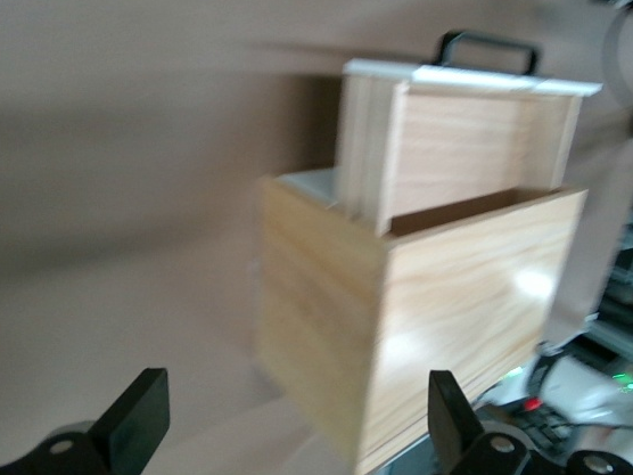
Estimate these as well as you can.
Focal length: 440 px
**Question:** How far forward, along the gripper's axis, is the wooden box at pixel (388, 288) from the tips of the jaws in centimeters? Reply in plain English.
**Answer:** I'd say 15.7 cm.

**Question:** Side offset from my fingertips to the wooden box at pixel (388, 288) in centimeters? Reply in plain English.
**Answer:** 5.4 cm right or so.

